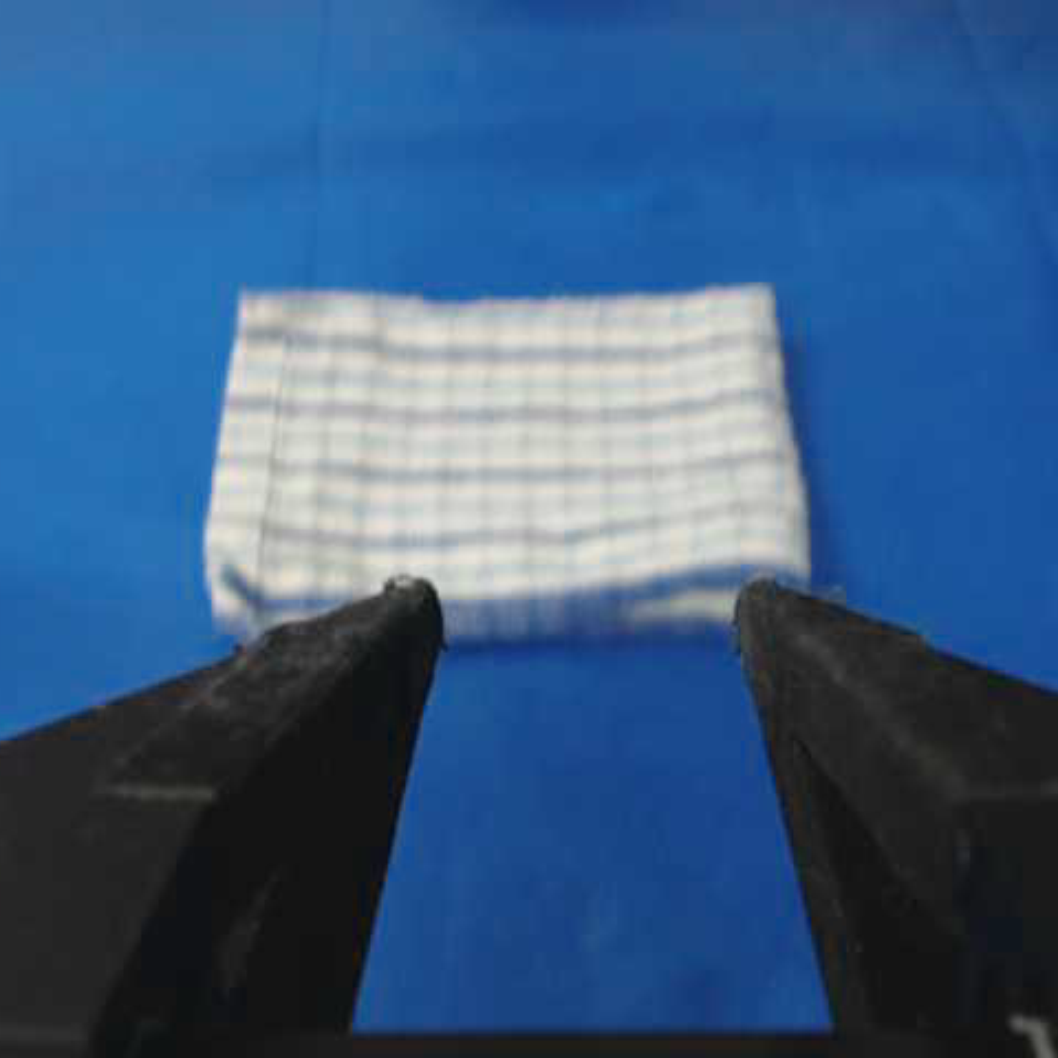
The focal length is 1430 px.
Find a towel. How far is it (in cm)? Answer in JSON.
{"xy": [571, 461], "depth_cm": 45.7}
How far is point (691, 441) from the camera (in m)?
0.462
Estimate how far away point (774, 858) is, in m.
0.376
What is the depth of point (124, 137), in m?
0.571
